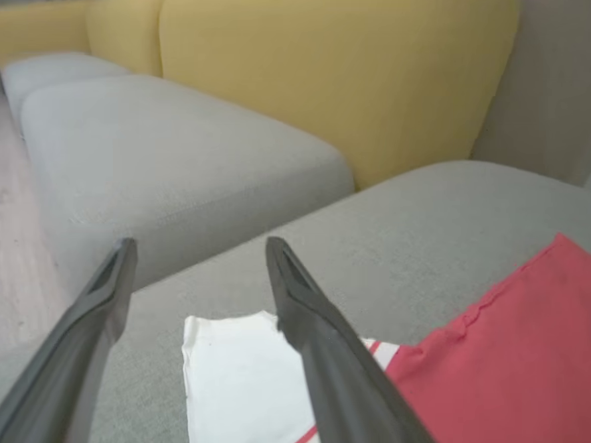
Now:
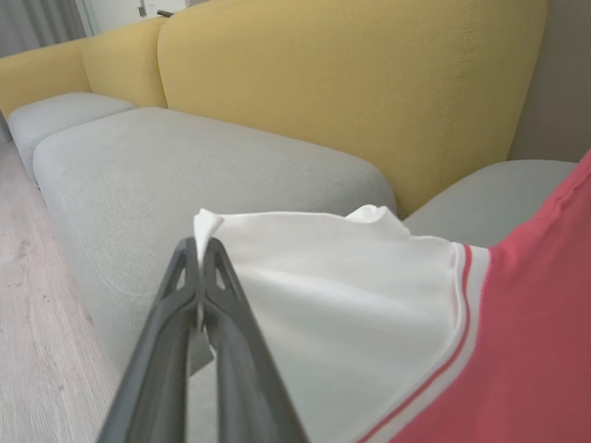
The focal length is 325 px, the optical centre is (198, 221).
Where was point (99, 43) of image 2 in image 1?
[104, 5]
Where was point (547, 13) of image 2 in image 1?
[517, 30]
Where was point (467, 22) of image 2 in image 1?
[434, 24]
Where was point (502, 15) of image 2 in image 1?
[467, 22]
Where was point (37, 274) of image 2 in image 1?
[12, 220]
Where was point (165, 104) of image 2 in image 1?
[160, 73]
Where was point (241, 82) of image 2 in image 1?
[233, 60]
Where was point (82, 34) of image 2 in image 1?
out of view
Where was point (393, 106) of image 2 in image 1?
[361, 96]
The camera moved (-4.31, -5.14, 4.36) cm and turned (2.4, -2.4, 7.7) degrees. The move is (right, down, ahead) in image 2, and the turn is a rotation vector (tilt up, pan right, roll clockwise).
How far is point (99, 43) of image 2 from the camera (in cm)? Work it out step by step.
Match in image 1: (104, 5)
Lens distortion: small
With the camera's turn undone = (104, 5) rotated by (-2.4, 2.4, -7.7) degrees = (95, 40)
Shift in x = 95 - 99 = -4 px, too small to triangulate
Depth by eye ≈ 183.7 cm
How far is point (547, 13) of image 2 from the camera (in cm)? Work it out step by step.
Match in image 1: (517, 30)
Lens distortion: too large to triangulate
Depth by eye ≈ 55.3 cm
